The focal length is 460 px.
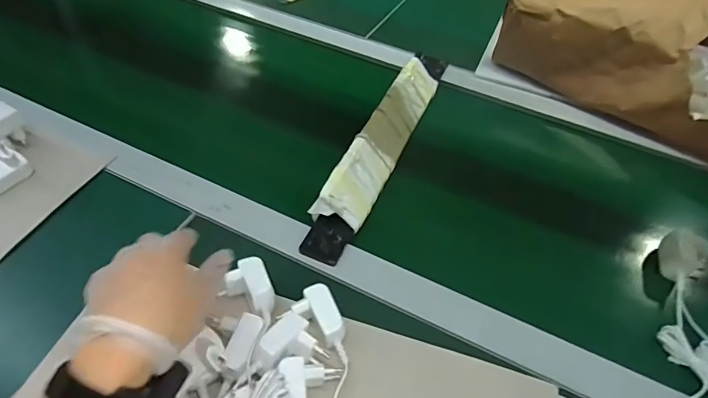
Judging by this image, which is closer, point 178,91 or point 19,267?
point 19,267

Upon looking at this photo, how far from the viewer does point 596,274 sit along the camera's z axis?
552 millimetres

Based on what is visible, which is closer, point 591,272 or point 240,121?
point 591,272

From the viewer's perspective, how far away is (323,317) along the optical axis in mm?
460

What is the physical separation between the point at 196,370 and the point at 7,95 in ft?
1.700

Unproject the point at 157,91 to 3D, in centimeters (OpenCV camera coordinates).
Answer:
(-61.8, -33.9, 143.4)

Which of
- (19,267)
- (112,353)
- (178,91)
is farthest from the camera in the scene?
(178,91)

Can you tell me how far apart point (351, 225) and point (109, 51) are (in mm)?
1112

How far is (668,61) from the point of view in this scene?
0.707 meters

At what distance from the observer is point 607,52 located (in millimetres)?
751

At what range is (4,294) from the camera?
1.652 ft

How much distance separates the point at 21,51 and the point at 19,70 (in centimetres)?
5.0

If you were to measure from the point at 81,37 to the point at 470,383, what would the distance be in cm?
132.7

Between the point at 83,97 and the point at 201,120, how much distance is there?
35.0cm

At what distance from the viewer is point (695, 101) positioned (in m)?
0.847

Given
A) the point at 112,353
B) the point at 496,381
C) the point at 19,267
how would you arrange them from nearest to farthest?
the point at 112,353
the point at 496,381
the point at 19,267

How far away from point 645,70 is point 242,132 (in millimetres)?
1247

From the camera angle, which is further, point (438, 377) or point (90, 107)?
point (90, 107)

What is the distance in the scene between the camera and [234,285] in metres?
0.493

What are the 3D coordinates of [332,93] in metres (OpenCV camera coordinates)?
(-0.082, -0.392, 1.697)

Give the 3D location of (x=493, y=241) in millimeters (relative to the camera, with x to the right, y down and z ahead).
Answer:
(198, 61, 649)

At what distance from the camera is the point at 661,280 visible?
578mm

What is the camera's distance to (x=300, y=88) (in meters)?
1.660
